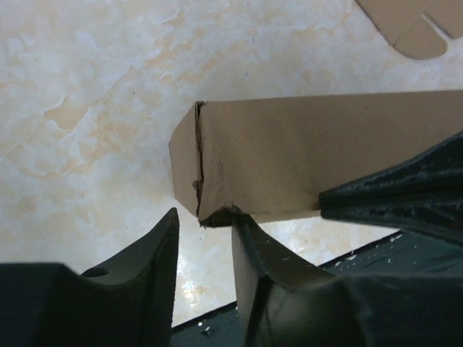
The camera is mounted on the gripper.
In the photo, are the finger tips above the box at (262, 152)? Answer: no
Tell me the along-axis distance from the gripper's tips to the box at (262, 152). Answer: ~1.3 cm
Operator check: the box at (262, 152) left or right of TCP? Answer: right
